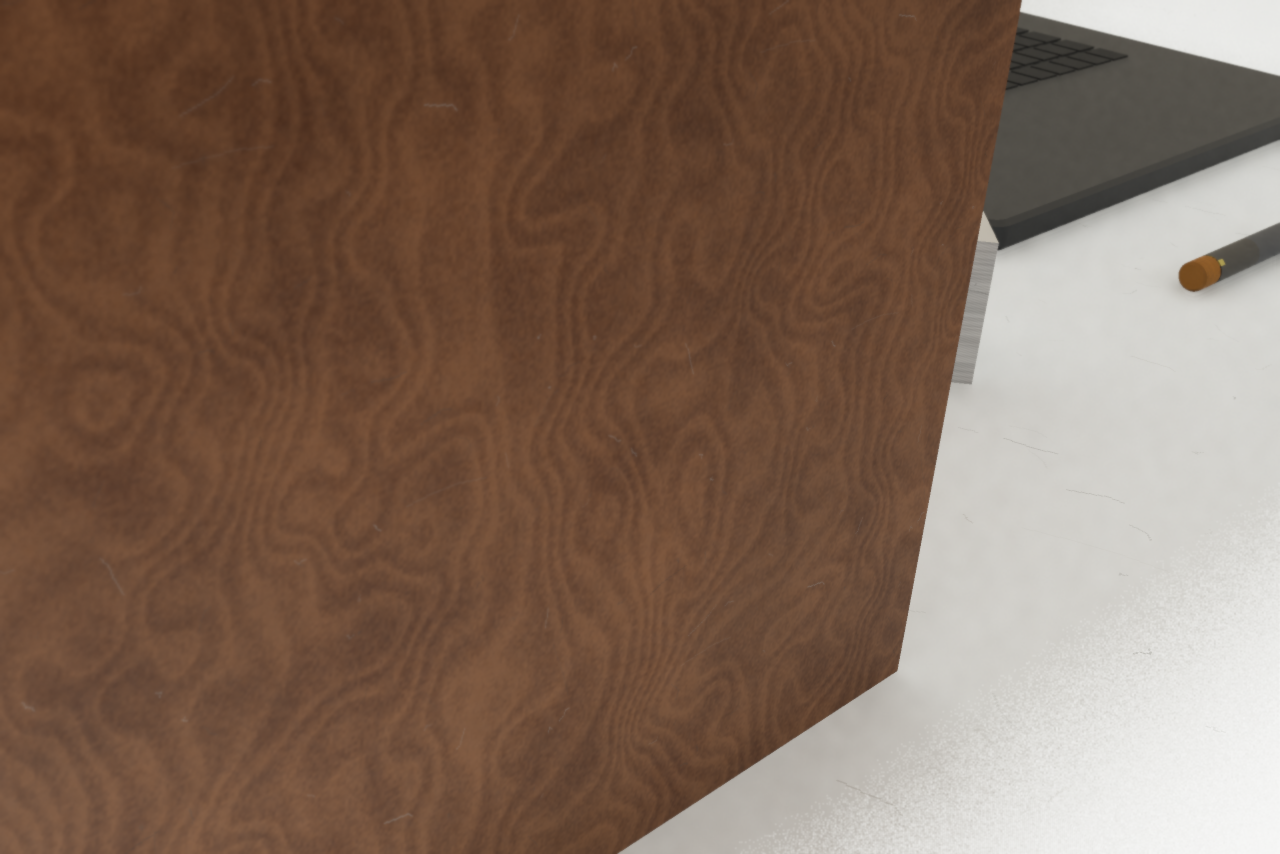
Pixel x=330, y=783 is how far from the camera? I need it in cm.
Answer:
27.4
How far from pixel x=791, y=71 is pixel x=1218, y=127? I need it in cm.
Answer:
59.3
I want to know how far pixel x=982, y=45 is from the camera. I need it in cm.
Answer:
34.8
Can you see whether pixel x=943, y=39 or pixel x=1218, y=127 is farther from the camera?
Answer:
pixel x=1218, y=127
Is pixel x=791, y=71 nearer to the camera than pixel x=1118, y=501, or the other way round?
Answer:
pixel x=791, y=71
